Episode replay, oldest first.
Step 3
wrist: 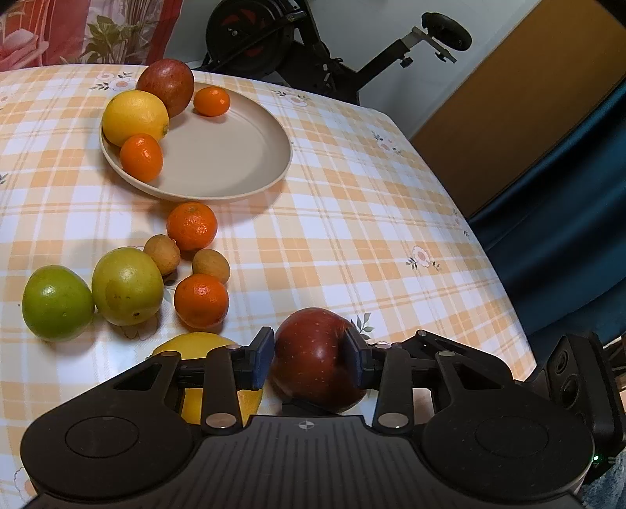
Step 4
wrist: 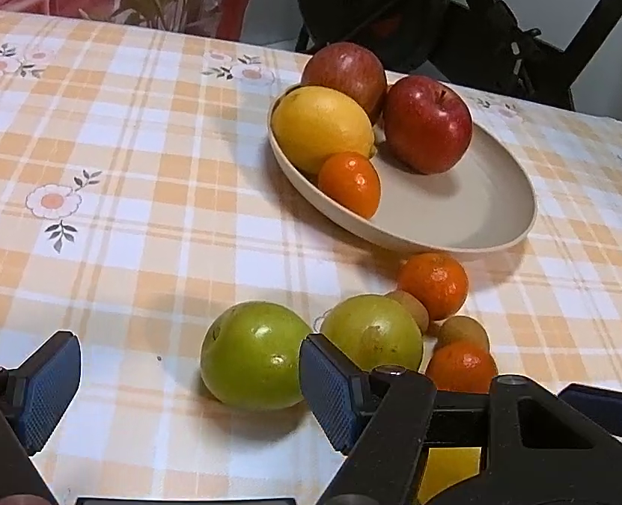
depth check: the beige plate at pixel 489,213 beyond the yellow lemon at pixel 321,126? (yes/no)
Yes.
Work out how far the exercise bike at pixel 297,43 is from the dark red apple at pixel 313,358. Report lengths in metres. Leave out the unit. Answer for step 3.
1.270
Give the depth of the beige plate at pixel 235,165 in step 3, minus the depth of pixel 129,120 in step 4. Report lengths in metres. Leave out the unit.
-0.091
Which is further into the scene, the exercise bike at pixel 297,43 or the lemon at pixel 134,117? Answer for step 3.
exercise bike
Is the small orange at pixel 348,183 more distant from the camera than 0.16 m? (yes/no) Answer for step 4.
Yes.
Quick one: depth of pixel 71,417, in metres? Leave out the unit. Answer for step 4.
0.202
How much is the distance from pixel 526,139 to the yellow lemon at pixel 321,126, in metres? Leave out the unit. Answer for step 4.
0.275
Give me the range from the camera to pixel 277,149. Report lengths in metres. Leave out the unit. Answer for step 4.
0.329
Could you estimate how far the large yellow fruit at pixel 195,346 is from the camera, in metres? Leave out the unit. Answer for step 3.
0.137
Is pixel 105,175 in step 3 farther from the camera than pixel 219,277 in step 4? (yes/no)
No.
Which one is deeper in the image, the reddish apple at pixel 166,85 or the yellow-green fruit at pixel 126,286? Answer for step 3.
reddish apple
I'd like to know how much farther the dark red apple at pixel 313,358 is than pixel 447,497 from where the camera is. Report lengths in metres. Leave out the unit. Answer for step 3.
0.113
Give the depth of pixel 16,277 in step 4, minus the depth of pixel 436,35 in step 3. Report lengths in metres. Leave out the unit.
-0.473
